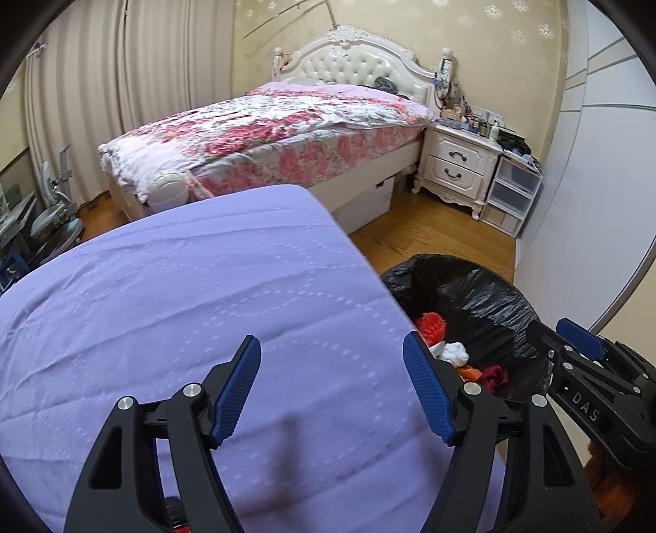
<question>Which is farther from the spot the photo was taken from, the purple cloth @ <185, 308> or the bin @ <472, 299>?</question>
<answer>Between the purple cloth @ <185, 308> and the bin @ <472, 299>, the object deeper in the scene is the bin.</answer>
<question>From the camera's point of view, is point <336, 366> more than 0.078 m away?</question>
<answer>yep</answer>
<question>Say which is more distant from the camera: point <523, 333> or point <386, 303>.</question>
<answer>Comparing point <523, 333> with point <386, 303>, the object at greater depth is point <523, 333>.</answer>
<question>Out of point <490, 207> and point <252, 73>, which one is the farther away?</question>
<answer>Of point <490, 207> and point <252, 73>, the one with the larger depth is point <252, 73>.</answer>
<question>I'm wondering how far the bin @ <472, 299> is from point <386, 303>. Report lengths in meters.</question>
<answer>In the real scene, point <386, 303> and the bin @ <472, 299> are separated by 0.23 m, point to point.</answer>
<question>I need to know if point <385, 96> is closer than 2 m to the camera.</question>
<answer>yep</answer>
